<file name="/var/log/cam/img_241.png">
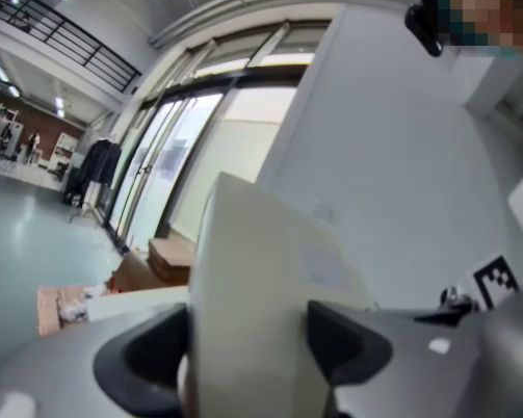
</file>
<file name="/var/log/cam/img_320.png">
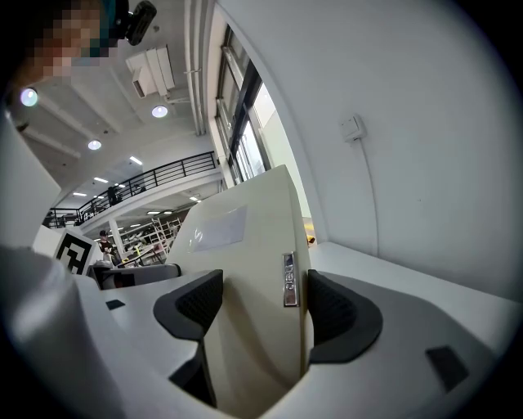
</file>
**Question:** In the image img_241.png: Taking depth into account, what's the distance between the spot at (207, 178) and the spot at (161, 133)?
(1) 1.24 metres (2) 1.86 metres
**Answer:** 1

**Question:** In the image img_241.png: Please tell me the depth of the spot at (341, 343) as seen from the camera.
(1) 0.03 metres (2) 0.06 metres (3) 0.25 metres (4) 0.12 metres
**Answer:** 2

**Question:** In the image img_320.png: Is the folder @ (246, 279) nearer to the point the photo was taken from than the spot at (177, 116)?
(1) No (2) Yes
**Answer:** 2

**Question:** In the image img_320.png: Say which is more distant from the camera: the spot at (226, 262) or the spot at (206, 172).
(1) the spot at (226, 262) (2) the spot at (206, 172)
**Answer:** 2

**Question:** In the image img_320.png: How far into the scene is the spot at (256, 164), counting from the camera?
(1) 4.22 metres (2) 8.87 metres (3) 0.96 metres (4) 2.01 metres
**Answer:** 4

